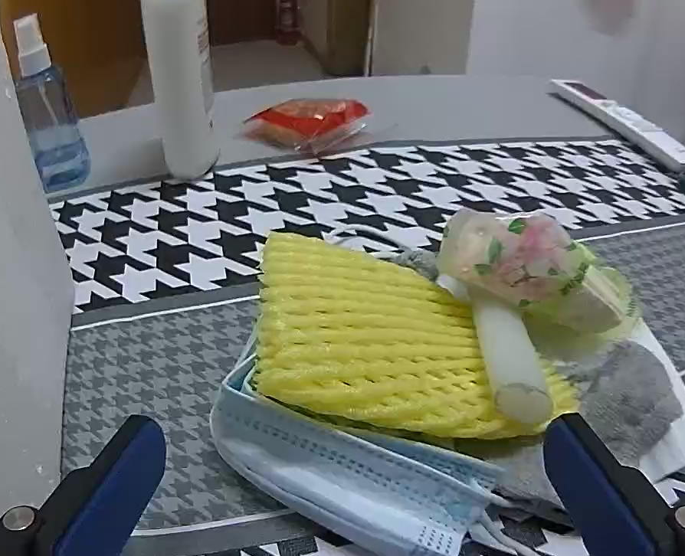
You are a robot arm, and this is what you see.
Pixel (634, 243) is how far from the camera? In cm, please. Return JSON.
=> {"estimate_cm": 25.9}
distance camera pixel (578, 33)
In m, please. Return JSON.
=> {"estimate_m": 1.216}
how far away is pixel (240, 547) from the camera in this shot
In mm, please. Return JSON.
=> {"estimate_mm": 132}
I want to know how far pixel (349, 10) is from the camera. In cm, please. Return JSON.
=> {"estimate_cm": 239.6}
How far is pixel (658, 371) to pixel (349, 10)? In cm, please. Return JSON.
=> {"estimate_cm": 274.0}
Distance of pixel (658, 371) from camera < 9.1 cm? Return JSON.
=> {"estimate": false}
